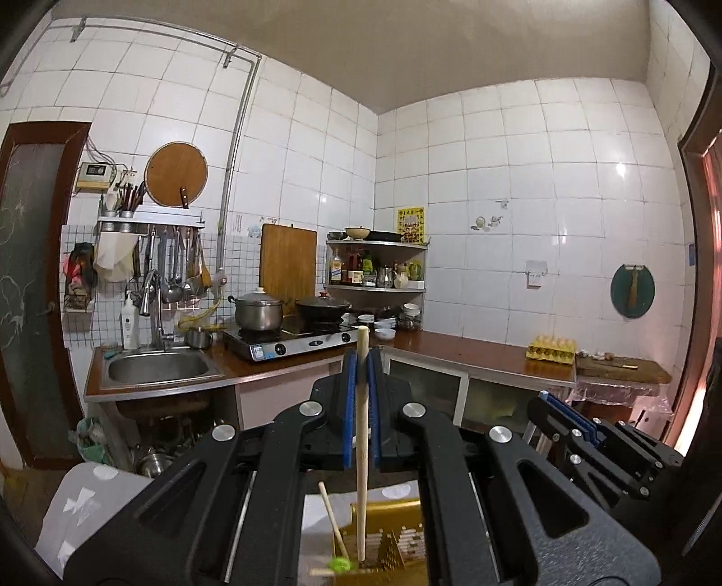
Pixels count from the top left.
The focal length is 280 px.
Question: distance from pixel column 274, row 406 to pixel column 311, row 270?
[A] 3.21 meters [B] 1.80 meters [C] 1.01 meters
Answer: C

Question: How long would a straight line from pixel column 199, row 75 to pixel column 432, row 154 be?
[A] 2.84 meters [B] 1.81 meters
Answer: B

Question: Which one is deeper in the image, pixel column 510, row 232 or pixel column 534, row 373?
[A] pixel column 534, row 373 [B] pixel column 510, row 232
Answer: B

